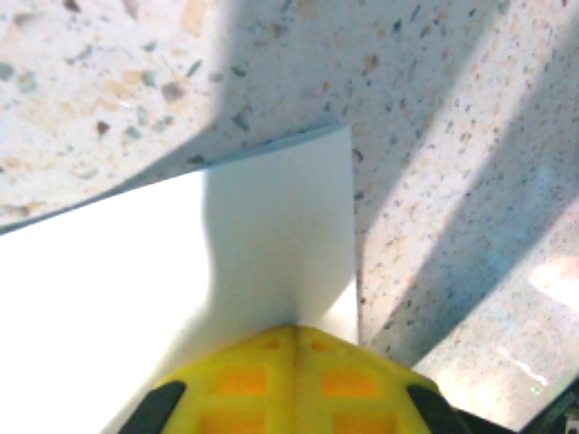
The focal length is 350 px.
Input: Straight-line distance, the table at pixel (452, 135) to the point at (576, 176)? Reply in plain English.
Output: approx 9.6 centimetres
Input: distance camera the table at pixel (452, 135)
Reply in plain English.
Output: I'd say 9.5 centimetres.
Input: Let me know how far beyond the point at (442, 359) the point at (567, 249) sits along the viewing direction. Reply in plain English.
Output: It's 2.8 centimetres farther away.
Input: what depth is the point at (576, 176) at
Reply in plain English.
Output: Maybe 15.0 centimetres.
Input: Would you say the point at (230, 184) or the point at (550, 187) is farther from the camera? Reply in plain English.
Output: Looks like the point at (550, 187).
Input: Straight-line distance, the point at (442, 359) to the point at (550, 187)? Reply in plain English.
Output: Close to 8.5 centimetres.
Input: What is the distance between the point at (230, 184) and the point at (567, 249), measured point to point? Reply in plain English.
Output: About 19.6 centimetres, straight-line.
